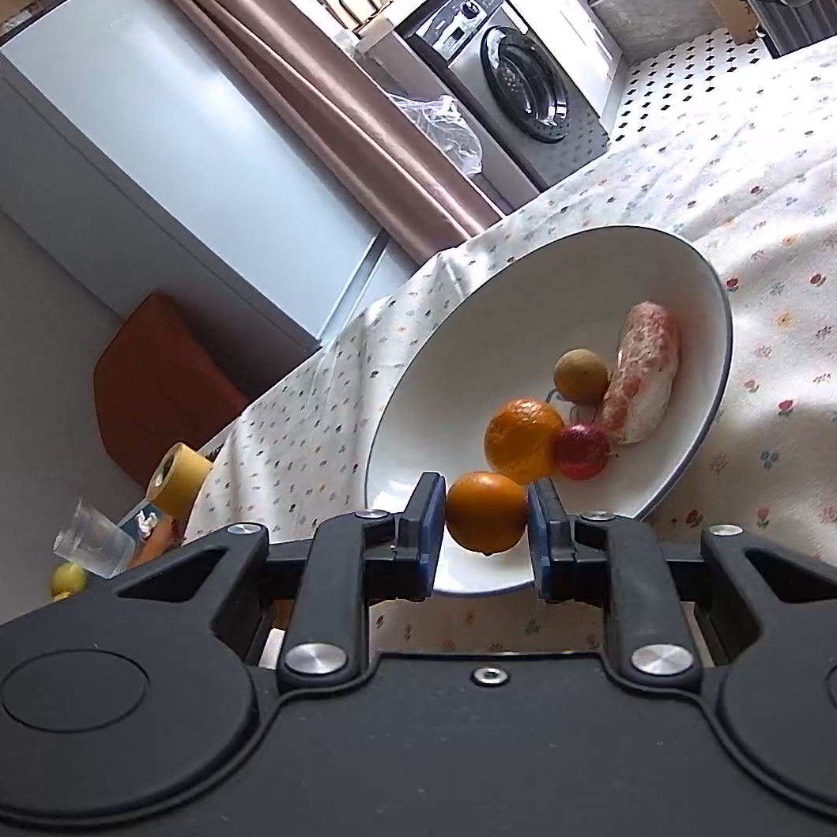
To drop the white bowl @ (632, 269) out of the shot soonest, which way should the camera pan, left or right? left
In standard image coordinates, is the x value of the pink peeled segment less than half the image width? no
